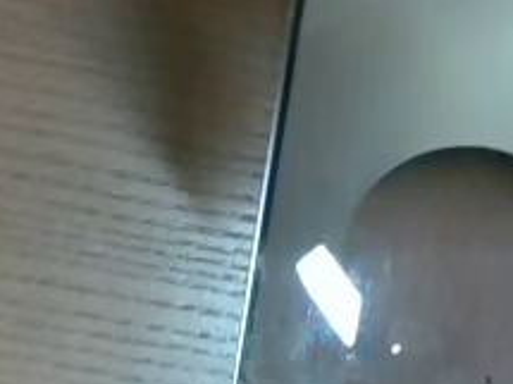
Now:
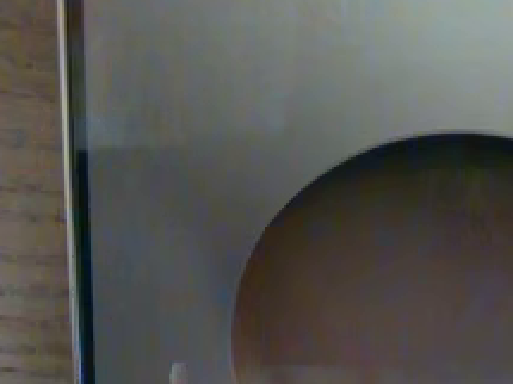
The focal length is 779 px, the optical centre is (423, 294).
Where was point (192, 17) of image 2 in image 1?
[343, 74]
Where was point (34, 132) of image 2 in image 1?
[245, 125]
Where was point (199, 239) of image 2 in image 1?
[328, 192]
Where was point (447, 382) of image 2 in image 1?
[456, 288]
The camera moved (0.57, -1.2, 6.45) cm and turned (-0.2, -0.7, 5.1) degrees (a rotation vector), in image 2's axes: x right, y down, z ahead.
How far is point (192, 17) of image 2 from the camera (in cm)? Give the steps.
Same point in image 1: (343, 74)
Lens distortion: small
Corrected for the turn = (343, 74) rotated by (0.2, 0.7, -5.1) degrees = (333, 79)
Shift in x = 333 - 192 = 141 px
Pixels from centre = 333 - 423 = -90 px
Depth = (focal length · move right - pixels from centre · move ahead) / shift = (779 · 0.57 - (-90) · 6.45) / 141 = (444.03 - (-580.5)) / 141 = 1024.53 / 141 = 7.3 cm
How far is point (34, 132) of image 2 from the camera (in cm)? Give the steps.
Same point in image 1: (245, 125)
Lens distortion: small
Corrected for the turn = (245, 125) rotated by (0.2, 0.7, -5.1) degrees = (240, 139)
Shift in x = 240 - 34 = 206 px
Pixels from centre = 240 - 423 = -183 px
Depth = (focal length · move right - pixels from centre · move ahead) / shift = (779 · 0.57 - (-183) · 6.45) / 206 = (444.03 - (-1180.35)) / 206 = 1624.38 / 206 = 7.9 cm
